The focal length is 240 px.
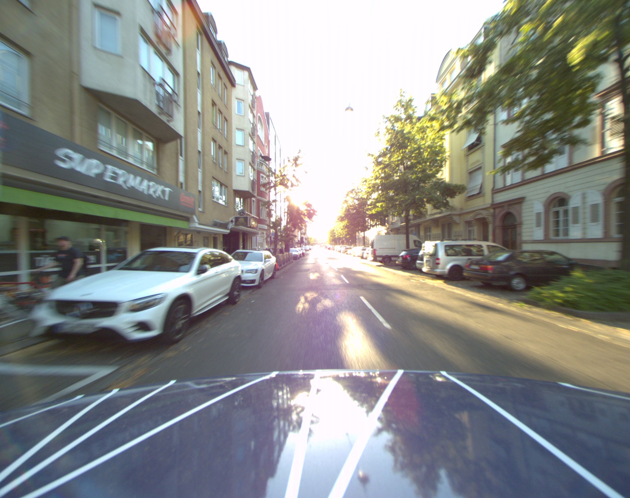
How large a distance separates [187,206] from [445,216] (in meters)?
20.5

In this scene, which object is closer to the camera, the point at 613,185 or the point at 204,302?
the point at 204,302

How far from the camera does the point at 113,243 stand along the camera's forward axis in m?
10.1

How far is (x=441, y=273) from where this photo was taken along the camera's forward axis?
10760mm

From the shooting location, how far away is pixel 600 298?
17.7 ft

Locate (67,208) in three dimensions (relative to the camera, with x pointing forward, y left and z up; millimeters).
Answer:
(6370, 6386, 1032)

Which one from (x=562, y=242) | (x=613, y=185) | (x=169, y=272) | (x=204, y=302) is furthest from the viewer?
(x=562, y=242)

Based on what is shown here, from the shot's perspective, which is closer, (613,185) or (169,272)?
(169,272)

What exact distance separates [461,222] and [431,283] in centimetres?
1238

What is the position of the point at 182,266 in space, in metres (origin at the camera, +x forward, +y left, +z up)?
(6.87, 3.71, -0.48)

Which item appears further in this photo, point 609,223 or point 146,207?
point 609,223

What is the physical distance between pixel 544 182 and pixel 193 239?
66.0 ft

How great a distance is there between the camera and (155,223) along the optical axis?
9.76 meters

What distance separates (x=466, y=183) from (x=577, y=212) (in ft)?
31.1

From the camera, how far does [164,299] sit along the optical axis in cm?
397

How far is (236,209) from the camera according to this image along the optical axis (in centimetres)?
2243

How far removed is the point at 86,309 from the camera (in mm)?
3395

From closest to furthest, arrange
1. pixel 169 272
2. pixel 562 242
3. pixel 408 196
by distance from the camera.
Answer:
pixel 169 272
pixel 562 242
pixel 408 196

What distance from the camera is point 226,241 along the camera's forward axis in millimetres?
26112

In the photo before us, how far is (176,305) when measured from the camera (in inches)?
161

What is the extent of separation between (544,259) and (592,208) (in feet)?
18.0

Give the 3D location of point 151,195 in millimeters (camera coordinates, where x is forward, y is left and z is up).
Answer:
(9090, 6066, 1973)

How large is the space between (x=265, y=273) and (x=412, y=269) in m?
9.99
